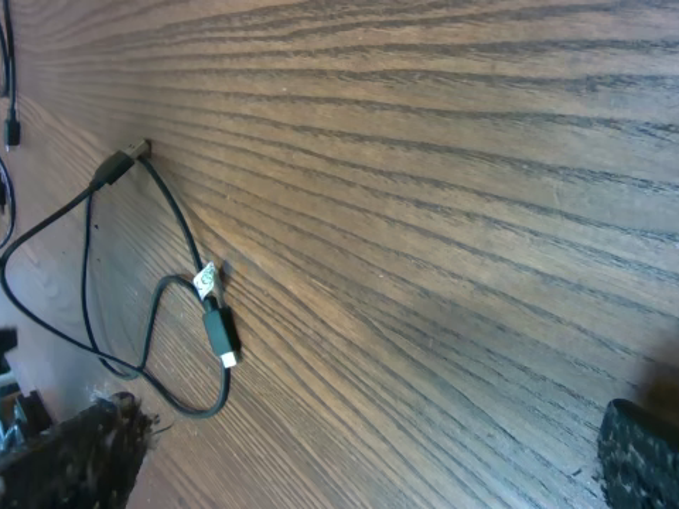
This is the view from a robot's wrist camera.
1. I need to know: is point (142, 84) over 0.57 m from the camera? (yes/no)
No.
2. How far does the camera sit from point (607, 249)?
Approximately 0.098 m.
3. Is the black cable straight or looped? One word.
Looped
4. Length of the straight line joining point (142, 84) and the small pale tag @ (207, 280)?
Somewhere around 0.123 m.
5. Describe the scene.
A black cable with a connector at each end lies loosely looped on a brown wood-grain surface. More dark cables are partly visible at the left edge. Dark, rough-textured gripper tips show at the bottom left and bottom right corners.
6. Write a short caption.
Black cable on a wood-grain surface
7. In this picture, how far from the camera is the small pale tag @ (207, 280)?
Roughly 0.220 m from the viewpoint.
